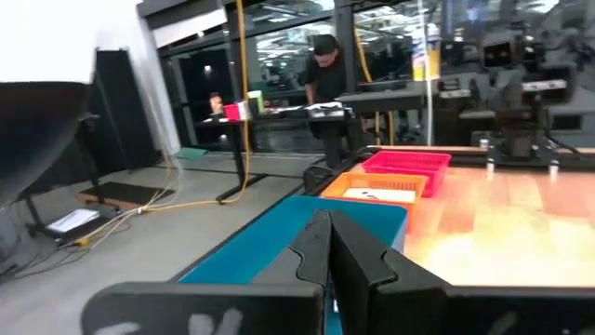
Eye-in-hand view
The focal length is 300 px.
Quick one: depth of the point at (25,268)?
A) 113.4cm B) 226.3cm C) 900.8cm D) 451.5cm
B

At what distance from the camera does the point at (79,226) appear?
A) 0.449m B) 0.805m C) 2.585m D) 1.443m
C

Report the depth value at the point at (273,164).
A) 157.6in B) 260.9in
A

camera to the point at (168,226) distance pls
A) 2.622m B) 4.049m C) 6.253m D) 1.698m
A

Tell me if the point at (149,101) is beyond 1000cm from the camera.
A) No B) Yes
A

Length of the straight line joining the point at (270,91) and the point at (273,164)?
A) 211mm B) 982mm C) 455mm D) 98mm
B

